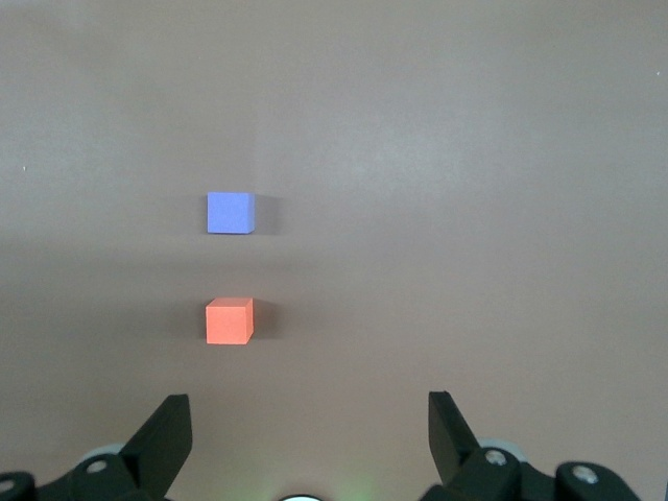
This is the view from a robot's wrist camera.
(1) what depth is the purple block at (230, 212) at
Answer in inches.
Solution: Estimated at 23.6 inches.
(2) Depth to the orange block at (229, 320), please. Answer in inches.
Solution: I'd estimate 24.6 inches.
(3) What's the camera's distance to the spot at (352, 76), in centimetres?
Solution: Its depth is about 63.1 centimetres.
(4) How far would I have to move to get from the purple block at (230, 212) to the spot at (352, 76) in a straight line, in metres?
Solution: I'd say 0.284 metres.
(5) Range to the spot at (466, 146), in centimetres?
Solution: 64.9 centimetres, roughly.
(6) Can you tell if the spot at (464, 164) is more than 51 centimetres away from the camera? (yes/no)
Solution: yes
